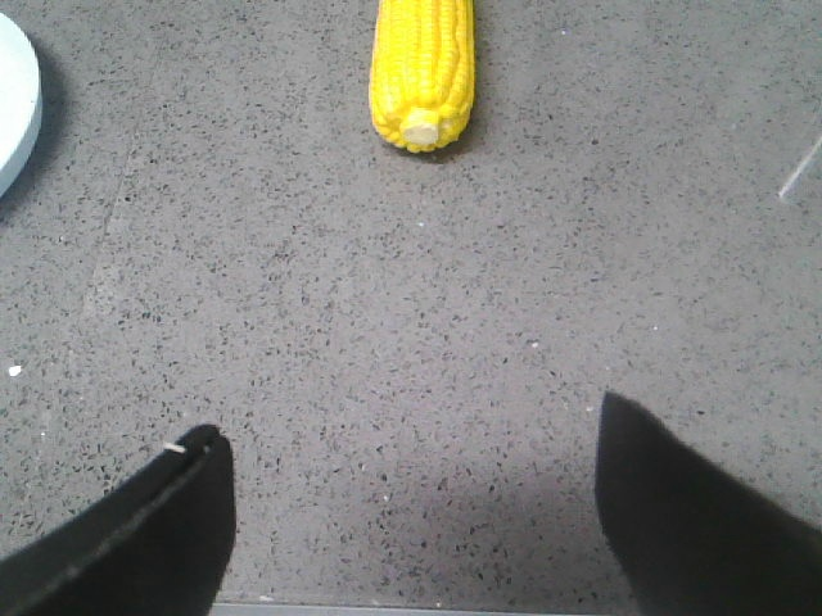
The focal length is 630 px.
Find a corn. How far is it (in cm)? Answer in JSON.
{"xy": [420, 93], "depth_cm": 28.7}
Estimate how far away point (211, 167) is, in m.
0.317
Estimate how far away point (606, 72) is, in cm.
34.9
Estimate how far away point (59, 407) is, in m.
0.259
